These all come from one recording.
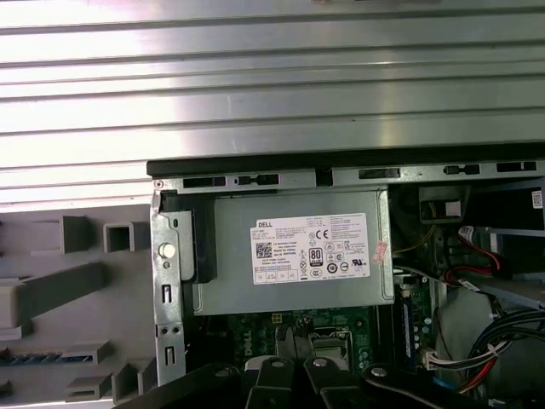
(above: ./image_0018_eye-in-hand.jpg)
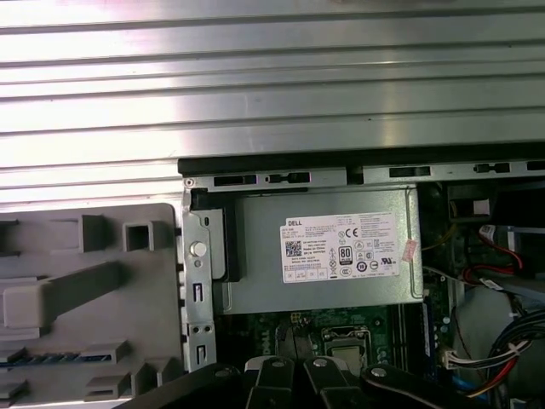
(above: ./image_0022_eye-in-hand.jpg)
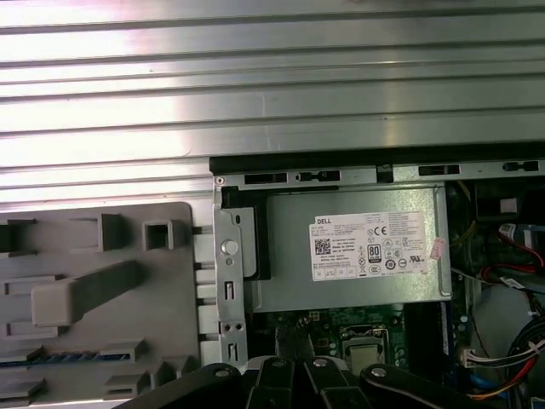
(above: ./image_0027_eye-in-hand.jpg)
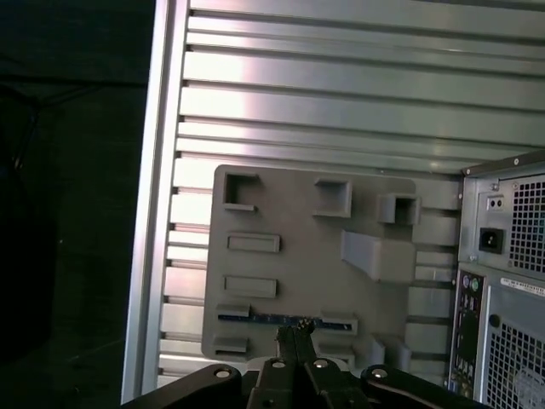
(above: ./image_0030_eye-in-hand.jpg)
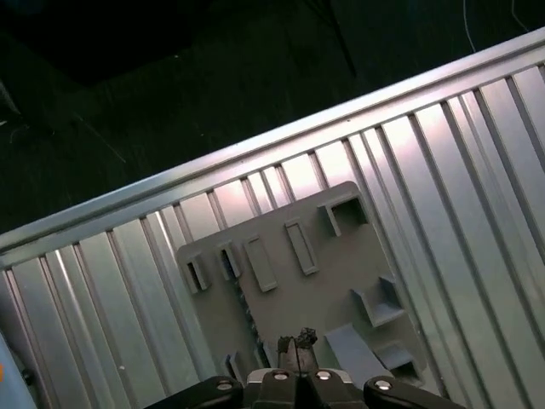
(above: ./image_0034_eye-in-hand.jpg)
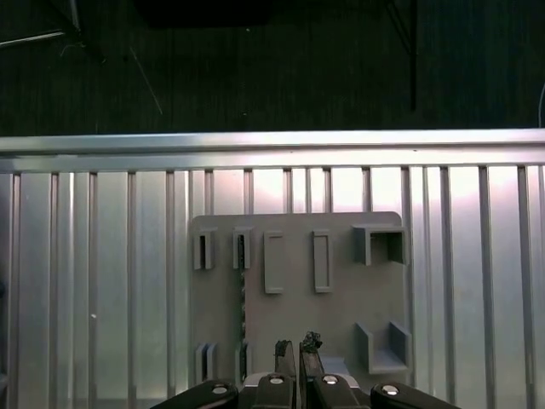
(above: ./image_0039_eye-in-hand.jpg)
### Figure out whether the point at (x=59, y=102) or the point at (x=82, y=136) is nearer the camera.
point at (x=82, y=136)

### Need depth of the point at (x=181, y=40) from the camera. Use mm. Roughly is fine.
1186

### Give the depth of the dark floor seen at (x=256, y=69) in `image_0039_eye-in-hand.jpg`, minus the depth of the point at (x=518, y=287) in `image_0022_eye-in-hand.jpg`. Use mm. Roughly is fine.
898

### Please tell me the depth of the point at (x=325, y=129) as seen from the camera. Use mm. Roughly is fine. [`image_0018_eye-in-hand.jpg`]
385

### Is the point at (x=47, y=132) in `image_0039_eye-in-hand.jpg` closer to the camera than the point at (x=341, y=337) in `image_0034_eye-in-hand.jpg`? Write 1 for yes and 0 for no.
0

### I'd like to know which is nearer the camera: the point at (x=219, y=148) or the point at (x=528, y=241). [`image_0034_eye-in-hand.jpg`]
point at (x=528, y=241)

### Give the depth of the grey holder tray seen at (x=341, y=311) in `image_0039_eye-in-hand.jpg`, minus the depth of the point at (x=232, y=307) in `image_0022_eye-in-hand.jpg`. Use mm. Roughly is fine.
109

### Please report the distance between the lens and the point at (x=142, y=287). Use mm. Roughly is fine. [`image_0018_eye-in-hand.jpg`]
372

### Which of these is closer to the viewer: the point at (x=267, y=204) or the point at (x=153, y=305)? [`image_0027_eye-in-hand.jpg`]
point at (x=267, y=204)

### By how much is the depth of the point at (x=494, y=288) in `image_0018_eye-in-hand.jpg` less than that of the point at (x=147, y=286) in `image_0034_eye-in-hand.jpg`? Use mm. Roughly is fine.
87

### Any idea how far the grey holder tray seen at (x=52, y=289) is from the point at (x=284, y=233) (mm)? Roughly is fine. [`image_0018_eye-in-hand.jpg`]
207

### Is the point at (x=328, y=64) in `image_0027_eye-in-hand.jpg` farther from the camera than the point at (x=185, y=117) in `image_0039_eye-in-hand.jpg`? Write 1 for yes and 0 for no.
0

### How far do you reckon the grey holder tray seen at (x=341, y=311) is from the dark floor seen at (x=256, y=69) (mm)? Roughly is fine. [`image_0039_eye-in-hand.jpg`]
1040

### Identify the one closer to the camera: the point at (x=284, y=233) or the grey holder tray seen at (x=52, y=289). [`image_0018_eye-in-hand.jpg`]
point at (x=284, y=233)

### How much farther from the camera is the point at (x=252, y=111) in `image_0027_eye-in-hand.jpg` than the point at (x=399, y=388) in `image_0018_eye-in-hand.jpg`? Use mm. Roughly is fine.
289

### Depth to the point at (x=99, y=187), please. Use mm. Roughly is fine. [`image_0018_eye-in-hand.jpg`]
378

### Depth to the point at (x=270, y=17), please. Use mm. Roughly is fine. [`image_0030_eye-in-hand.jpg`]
374

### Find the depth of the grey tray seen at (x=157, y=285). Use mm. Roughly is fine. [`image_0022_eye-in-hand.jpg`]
371

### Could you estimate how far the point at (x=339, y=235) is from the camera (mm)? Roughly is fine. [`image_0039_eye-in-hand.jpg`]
332

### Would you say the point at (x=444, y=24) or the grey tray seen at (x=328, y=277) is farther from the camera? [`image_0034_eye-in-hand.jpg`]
point at (x=444, y=24)

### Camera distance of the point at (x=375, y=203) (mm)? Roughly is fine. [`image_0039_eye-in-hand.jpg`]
339

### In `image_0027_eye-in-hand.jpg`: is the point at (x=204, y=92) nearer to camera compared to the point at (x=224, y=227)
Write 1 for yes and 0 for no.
0

